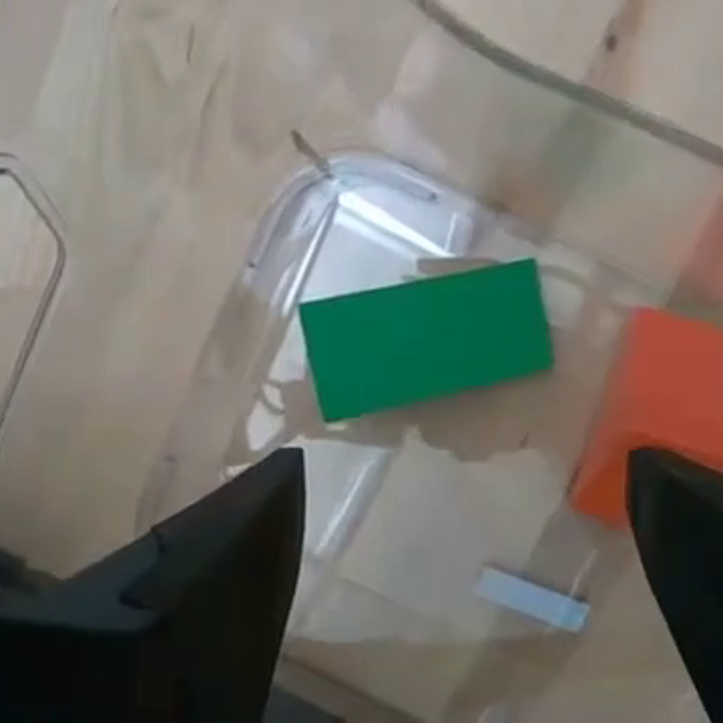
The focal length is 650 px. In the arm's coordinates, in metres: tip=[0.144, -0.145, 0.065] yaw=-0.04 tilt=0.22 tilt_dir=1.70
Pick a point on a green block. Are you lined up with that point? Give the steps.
Green block: at (424, 336)
Going straight down, the gripper lands at: (445, 396)
Gap right in the picture: about -0.006 m
Gap up in the picture: about 0.020 m
Picture right, in the arm's axes = (cos(yaw), sin(yaw)) = (cos(-0.04), sin(-0.04)) = (0.999, -0.040)
Picture up, in the arm's axes = (-sin(yaw), cos(yaw)) = (0.040, 0.999)
Move = gap right * picture right + gap up * picture up = -0.006 * (0.999, -0.040) + 0.020 * (0.040, 0.999) = (-0.005, 0.020) m
Target = tip + move = (0.144, -0.145) + (-0.005, 0.020) = (0.139, -0.125) m
Distance to move = sqrt((-0.005)^2 + 0.020^2) = 0.021 m
Lined up (within 0.02 m)? 0.021 >= 0.02, so no
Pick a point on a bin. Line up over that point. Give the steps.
Bin: at (352, 191)
Going straight down, the gripper lands at: (445, 396)
Gap right in the picture: about -0.026 m
Gap up in the picture: about 0.059 m
Picture right, in the arm's axes = (cos(yaw), sin(yaw)) = (cos(-0.04), sin(-0.04)) = (0.999, -0.040)
Picture up, in the arm's axes = (-sin(yaw), cos(yaw)) = (0.040, 0.999)
Move = gap right * picture right + gap up * picture up = -0.026 * (0.999, -0.040) + 0.059 * (0.040, 0.999) = (-0.024, 0.060) m
Target = tip + move = (0.144, -0.145) + (-0.024, 0.060) = (0.120, -0.085) m
Distance to move = sqrt((-0.024)^2 + 0.060^2) = 0.065 m
Lined up before the move (within 0.02 m)? 0.065 >= 0.02, so no
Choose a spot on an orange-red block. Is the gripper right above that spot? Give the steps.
Orange-red block: at (665, 410)
Going straight down, the gripper lands at: (445, 396)
Gap right in the picture: about 0.051 m
Gap up in the picture: about 0.003 m
Picture right, in the arm's axes = (cos(yaw), sin(yaw)) = (cos(-0.04), sin(-0.04)) = (0.999, -0.040)
Picture up, in the arm's axes = (-sin(yaw), cos(yaw)) = (0.040, 0.999)
Move = gap right * picture right + gap up * picture up = 0.051 * (0.999, -0.040) + 0.003 * (0.040, 0.999) = (0.051, 0.001) m
Target = tip + move = (0.144, -0.145) + (0.051, 0.001) = (0.195, -0.144) m
Distance to move = sqrt(0.051^2 + 0.001^2) = 0.051 m
Lined up (within 0.02 m)? 0.051 >= 0.02, so no
